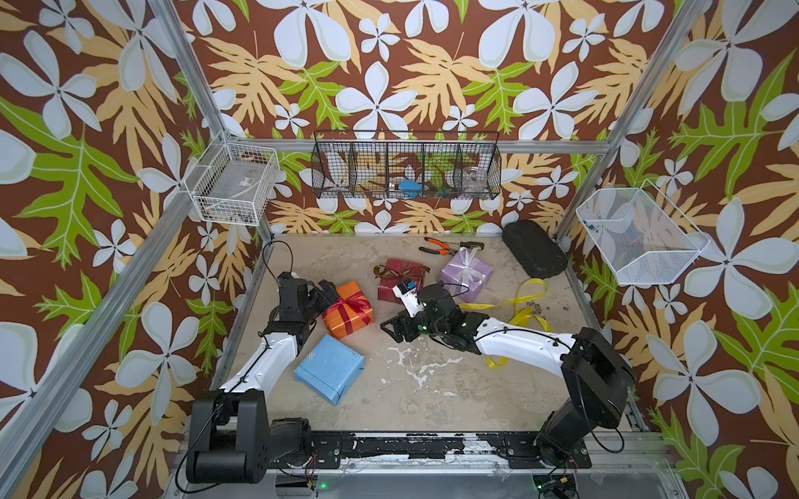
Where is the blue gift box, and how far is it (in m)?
(329, 369), 0.823 m
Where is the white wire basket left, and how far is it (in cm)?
(232, 182), 87.0 cm
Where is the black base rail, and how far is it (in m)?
(387, 450), 0.764 m
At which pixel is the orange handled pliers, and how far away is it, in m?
(445, 250), 1.159 m
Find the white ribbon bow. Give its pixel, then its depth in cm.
(467, 259), 103.2 cm
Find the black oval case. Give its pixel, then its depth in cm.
(529, 244), 113.2 cm
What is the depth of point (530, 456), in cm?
74.6
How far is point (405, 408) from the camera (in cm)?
82.5
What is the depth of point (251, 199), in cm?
77.1
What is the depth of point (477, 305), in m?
1.032
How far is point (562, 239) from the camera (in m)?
1.255
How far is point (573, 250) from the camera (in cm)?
119.6
